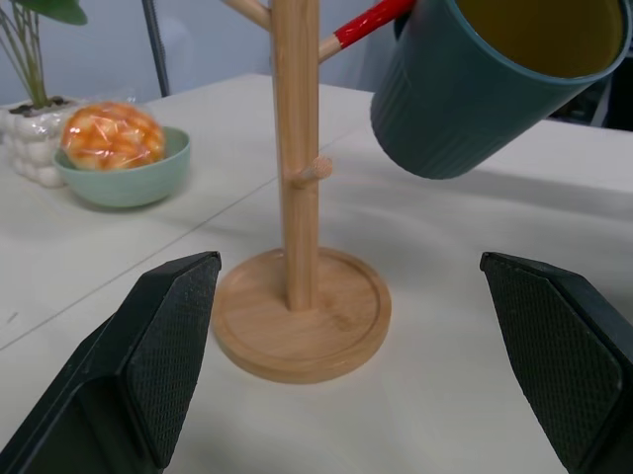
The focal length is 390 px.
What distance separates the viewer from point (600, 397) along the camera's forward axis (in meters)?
0.061

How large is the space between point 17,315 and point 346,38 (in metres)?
0.297

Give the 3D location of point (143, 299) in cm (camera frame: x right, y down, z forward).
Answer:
(-3.1, 1.1, 7.0)

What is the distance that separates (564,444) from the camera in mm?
68

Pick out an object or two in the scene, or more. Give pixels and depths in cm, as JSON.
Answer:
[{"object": "small bowl", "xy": [124, 178], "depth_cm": 36.0}, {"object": "mug tree", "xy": [298, 159], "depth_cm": 21.2}]

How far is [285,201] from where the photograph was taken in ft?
0.736

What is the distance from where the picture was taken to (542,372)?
0.075 metres

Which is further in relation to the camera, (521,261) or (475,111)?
(475,111)

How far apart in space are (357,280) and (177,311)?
0.768 ft

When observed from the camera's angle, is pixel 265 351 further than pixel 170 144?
No

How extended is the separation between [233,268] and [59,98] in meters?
0.328

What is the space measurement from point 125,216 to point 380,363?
297mm

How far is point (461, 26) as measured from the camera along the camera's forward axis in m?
0.153

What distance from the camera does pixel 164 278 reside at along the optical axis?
75 millimetres

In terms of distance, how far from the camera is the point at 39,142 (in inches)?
16.48

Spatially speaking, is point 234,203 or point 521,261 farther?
point 234,203

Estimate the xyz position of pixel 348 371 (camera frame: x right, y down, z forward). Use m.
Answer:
(0.020, 0.084, 0.243)

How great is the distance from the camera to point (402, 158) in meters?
0.239
